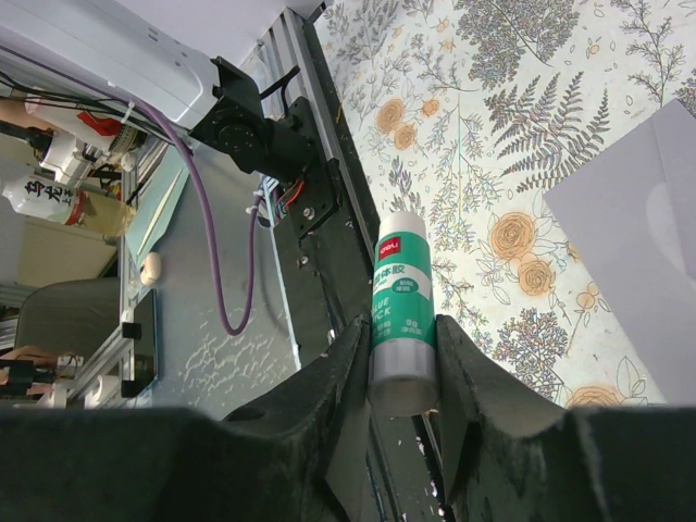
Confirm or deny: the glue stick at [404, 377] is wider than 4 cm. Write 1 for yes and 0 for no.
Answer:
0
